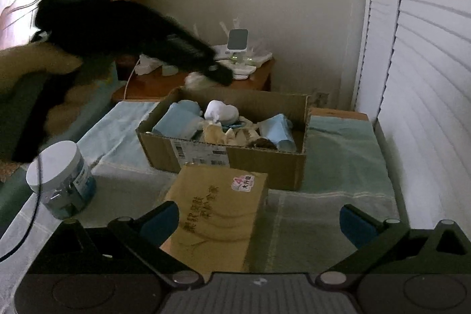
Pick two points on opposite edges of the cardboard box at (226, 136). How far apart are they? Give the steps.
Physical span ≈ 24.4 cm
Edges: (137, 128), (305, 143)
Apparent span = √((305 - 137)² + (143 - 128)²) = 169 px
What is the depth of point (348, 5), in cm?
76.2
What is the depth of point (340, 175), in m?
0.327
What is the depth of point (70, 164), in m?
0.256
